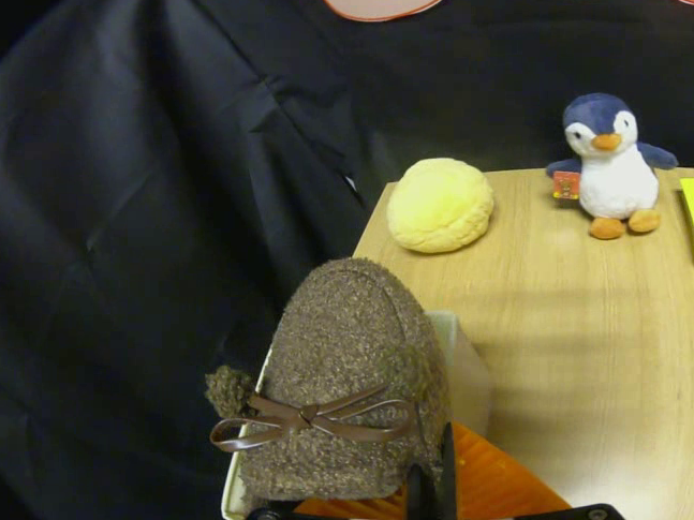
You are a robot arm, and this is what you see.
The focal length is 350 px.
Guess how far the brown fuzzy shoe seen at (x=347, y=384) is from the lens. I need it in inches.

5.2 inches.

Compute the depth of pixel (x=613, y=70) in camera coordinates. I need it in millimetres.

392 millimetres.

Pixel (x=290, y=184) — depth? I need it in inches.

37.1 inches.

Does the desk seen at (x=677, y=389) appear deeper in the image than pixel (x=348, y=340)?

Yes.

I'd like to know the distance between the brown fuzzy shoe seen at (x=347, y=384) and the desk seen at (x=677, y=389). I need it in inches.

14.6 inches.

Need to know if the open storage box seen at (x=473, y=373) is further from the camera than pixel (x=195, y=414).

No.

